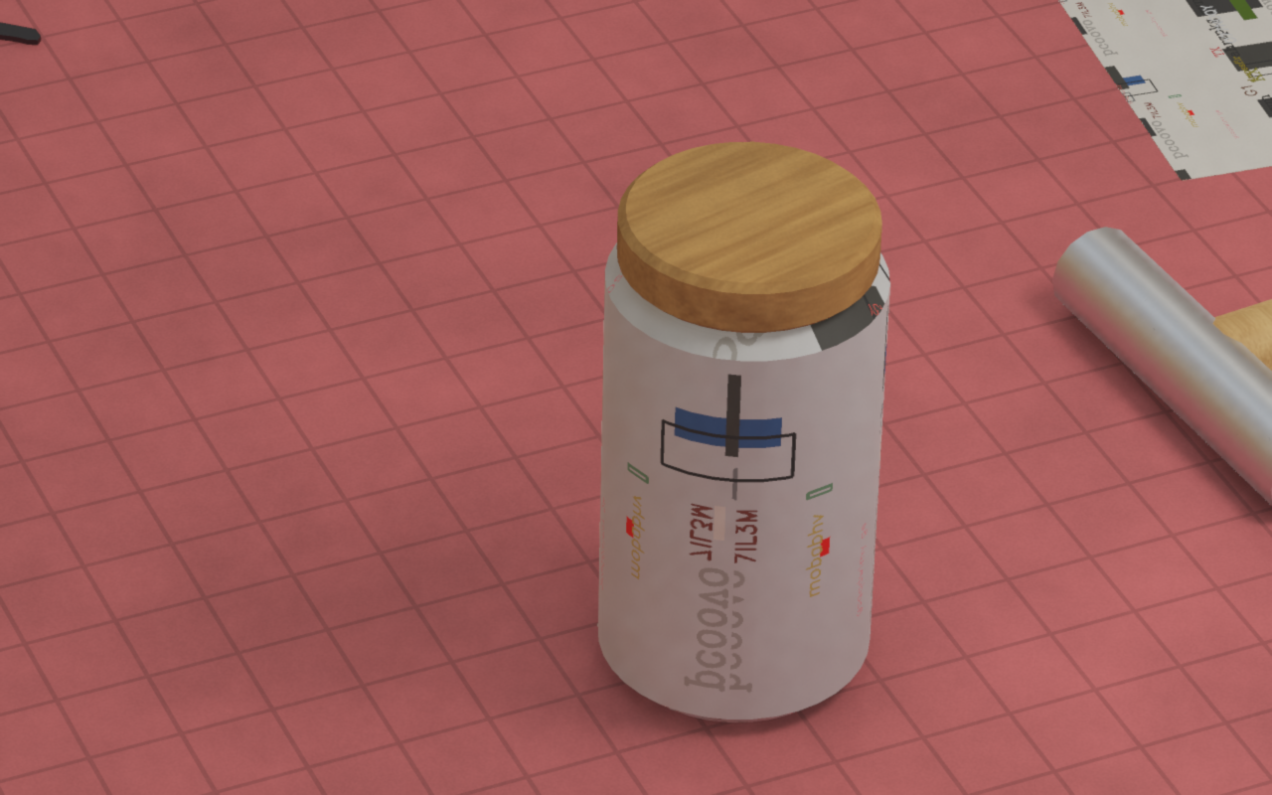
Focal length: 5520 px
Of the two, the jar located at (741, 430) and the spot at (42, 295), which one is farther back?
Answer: The spot at (42, 295)
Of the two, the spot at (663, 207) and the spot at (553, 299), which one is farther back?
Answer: The spot at (553, 299)
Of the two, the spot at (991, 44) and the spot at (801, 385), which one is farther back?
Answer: The spot at (991, 44)
